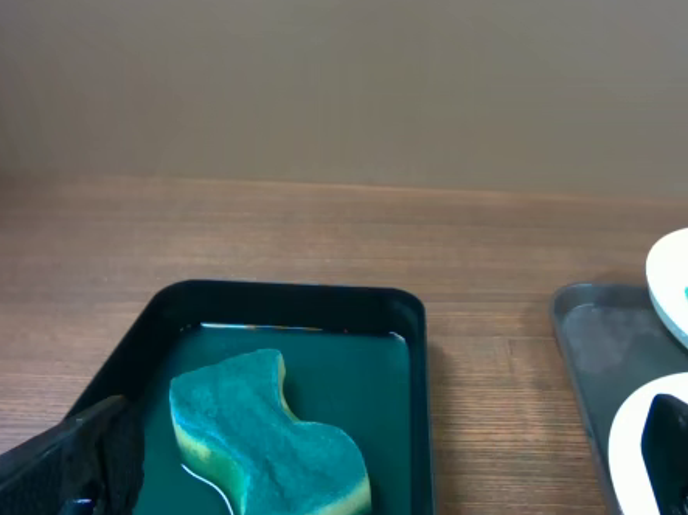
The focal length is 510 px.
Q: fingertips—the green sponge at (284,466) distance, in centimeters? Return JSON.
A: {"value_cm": 17.3}
